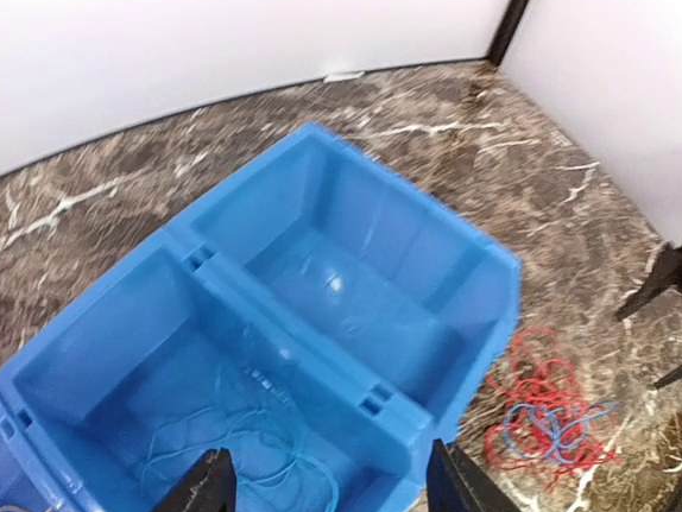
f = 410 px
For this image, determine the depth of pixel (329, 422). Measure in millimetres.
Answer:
257mm
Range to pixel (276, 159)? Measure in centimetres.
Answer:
30cm
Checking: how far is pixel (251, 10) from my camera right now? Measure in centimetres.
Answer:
44cm
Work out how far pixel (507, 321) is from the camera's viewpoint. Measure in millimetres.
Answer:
317mm
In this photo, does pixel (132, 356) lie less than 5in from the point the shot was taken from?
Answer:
no
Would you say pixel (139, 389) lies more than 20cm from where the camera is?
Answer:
yes
